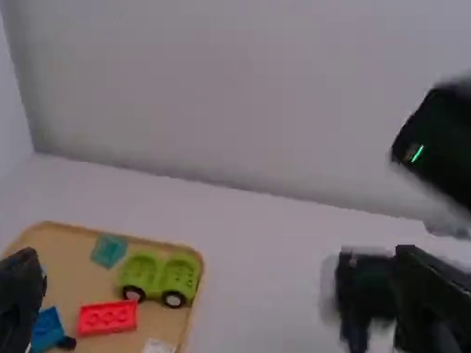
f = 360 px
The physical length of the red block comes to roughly 6 centimeters.
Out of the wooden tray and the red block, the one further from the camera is the wooden tray.
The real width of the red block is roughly 3 centimeters.
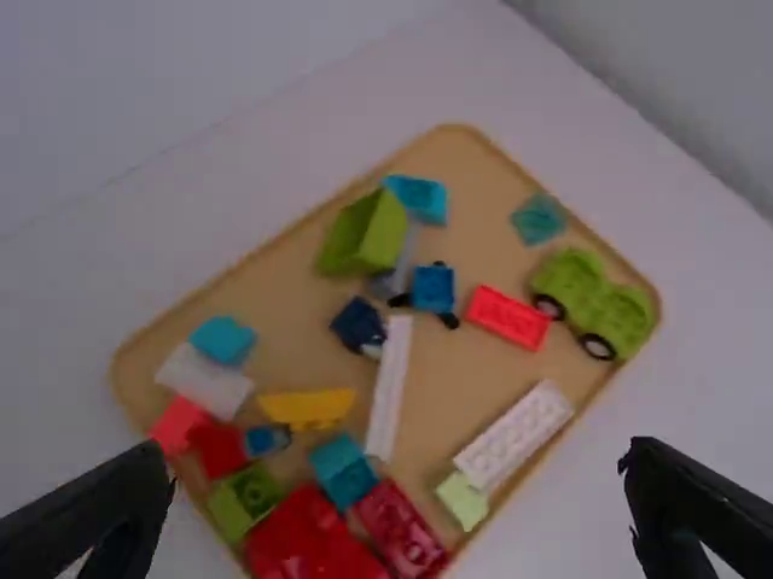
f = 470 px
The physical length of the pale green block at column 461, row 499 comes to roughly 3 centimeters.
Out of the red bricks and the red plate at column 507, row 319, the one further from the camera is the red plate.
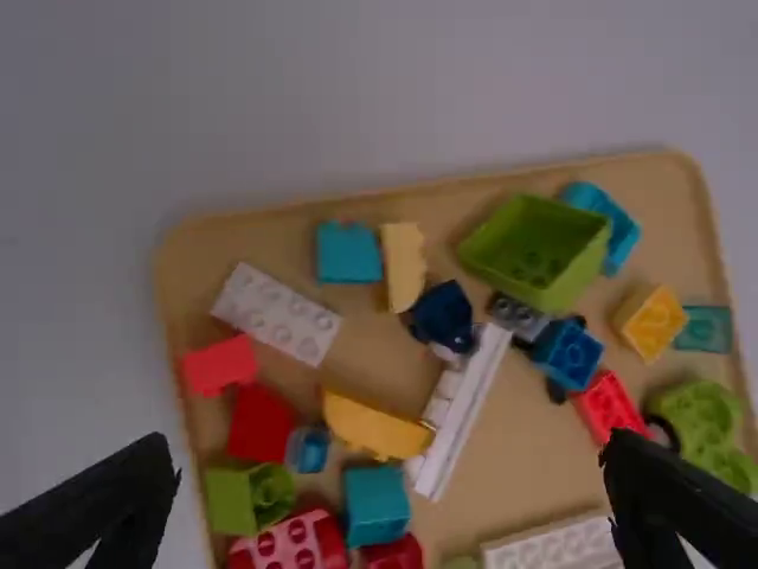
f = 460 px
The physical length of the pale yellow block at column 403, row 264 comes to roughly 5 centimeters.
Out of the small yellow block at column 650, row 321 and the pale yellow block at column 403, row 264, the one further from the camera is the small yellow block.
